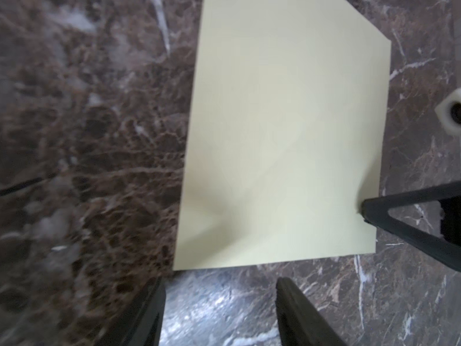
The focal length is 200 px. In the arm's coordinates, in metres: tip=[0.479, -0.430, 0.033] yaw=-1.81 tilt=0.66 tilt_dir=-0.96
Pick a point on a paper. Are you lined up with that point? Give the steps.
Paper: at (288, 107)
Spot straight below the gripper: (205, 272)
Offset right in the image ≈ 0.062 m
Offset up in the image ≈ 0.095 m
Image right, in the arm's axes = (cos(yaw), sin(yaw)) = (cos(-1.81), sin(-1.81)) = (-0.237, -0.972)
Image up, in the arm's axes = (-sin(yaw), cos(yaw)) = (0.972, -0.237)
Move = offset right * image right + offset up * image up = 0.062 * (-0.237, -0.972) + 0.095 * (0.972, -0.237) = (0.078, -0.083) m
Target = tip + move = (0.479, -0.430) + (0.078, -0.083) = (0.557, -0.513) m
Length of the move = sqrt(0.078^2 + (-0.083)^2) = 0.114 m
Lined up (within 0.02 m)? 0.114 >= 0.02, so no
